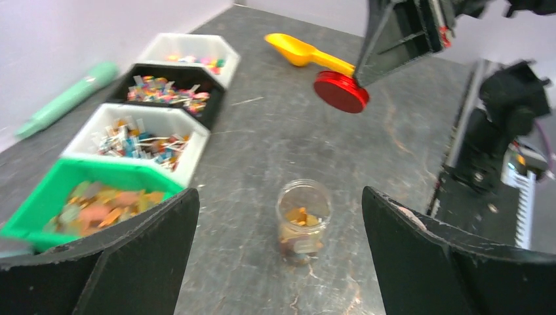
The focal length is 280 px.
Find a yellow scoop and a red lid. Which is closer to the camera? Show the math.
Yellow scoop: at (301, 52), depth ≈ 64.1 cm
Red lid: at (340, 91), depth ≈ 29.0 cm
Compare the depths: 29.0 < 64.1
Closer: red lid
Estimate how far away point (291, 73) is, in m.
0.66
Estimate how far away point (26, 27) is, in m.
0.51
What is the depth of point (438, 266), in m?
0.08
